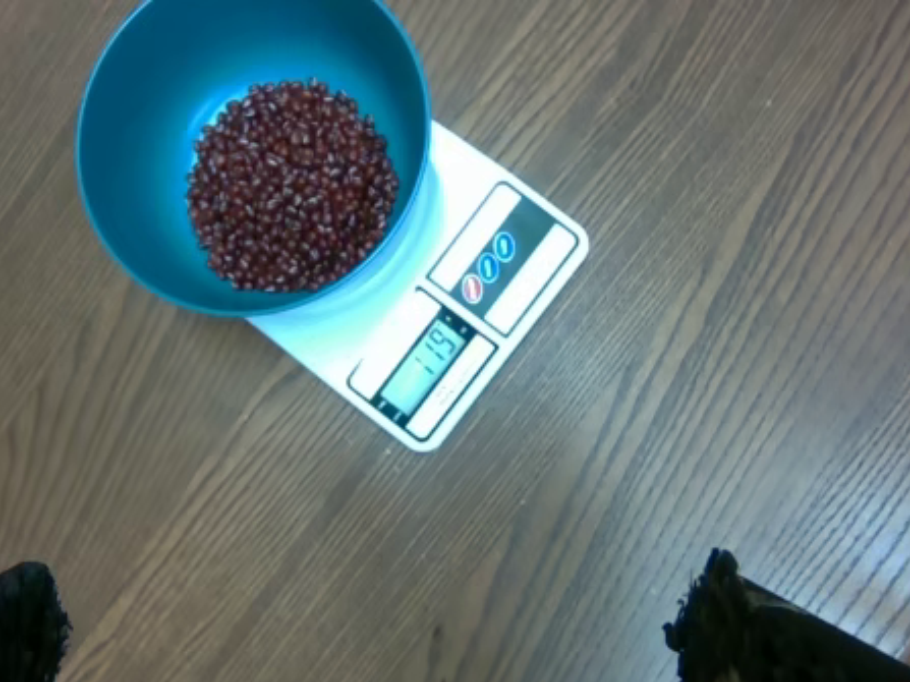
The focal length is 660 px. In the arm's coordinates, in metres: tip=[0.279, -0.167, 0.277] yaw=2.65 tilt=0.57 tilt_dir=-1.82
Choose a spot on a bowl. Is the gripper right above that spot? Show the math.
Bowl: pixel (190, 51)
Going straight down, the gripper lands at: (460, 473)
Offset right in the image ≈ -0.133 m
Offset up in the image ≈ 0.216 m
Image right, in the arm's axes = (cos(yaw), sin(yaw)) = (cos(2.65), sin(2.65)) = (-0.882, 0.472)
Image up, in the arm's axes = (-sin(yaw), cos(yaw)) = (-0.472, -0.882)
Move = offset right × image right + offset up × image up = -0.133 × (-0.882, 0.472) + 0.216 × (-0.472, -0.882) = (0.015, -0.253) m
New position = tip + move = (0.279, -0.167) + (0.015, -0.253) = (0.294, -0.420) m
Length of the move = √(0.015² + (-0.253)²) = 0.253 m
Lined up (within 0.02 m)? 0.253 ≥ 0.02, so no
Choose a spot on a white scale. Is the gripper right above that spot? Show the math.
White scale: pixel (408, 338)
Going straight down, the gripper lands at: (460, 473)
Offset right in the image ≈ -0.027 m
Offset up in the image ≈ 0.074 m
Image right, in the arm's axes = (cos(yaw), sin(yaw)) = (cos(2.65), sin(2.65)) = (-0.882, 0.472)
Image up, in the arm's axes = (-sin(yaw), cos(yaw)) = (-0.472, -0.882)
Move = offset right × image right + offset up × image up = -0.027 × (-0.882, 0.472) + 0.074 × (-0.472, -0.882) = (-0.011, -0.078) m
New position = tip + move = (0.279, -0.167) + (-0.011, -0.078) = (0.268, -0.245) m
Length of the move = √((-0.011)² + (-0.078)²) = 0.079 m
Lined up (within 0.02 m)? 0.079 ≥ 0.02, so no
